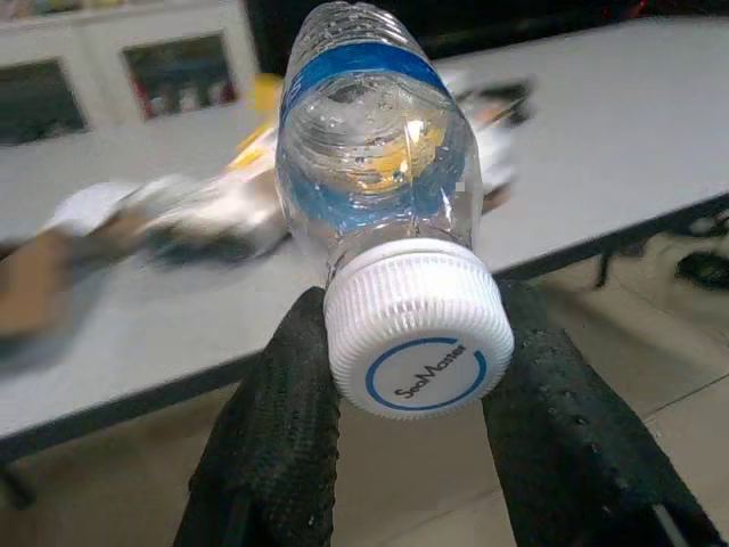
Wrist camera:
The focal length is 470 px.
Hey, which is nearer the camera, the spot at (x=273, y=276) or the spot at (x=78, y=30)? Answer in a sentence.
The closer one is the spot at (x=273, y=276).
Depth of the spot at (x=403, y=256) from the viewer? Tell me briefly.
Around 7.0 cm.
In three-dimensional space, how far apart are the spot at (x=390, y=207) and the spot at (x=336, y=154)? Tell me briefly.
Around 1.9 cm.
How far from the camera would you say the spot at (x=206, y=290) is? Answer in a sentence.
It's 31.5 cm away.
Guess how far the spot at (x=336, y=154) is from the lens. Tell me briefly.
Maybe 10.1 cm.
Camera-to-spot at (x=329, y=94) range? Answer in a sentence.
Its depth is about 10.7 cm.
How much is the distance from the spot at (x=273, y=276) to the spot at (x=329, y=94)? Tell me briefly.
~22.3 cm
